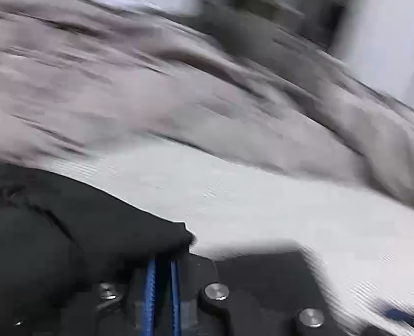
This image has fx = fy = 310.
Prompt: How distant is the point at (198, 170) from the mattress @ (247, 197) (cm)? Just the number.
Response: 10.7

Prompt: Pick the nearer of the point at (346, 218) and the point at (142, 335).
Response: point at (142, 335)

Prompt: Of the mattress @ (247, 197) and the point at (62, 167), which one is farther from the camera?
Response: mattress @ (247, 197)

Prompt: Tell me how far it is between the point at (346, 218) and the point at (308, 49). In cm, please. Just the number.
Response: 48.8

